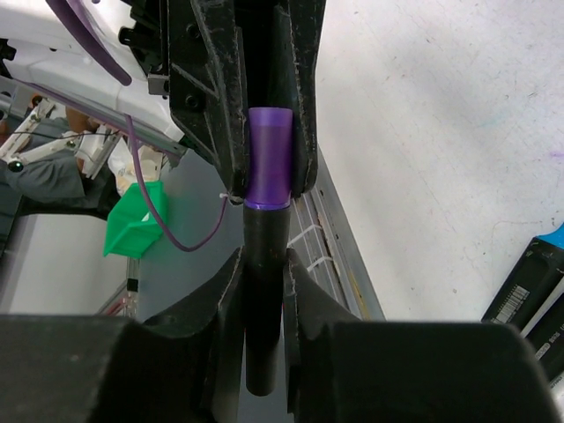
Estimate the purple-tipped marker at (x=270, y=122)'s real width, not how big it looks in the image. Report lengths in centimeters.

Roughly 1.3 centimetres

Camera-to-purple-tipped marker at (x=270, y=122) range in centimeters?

Roughly 10.9 centimetres

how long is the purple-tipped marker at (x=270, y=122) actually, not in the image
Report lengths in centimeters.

Roughly 3.3 centimetres

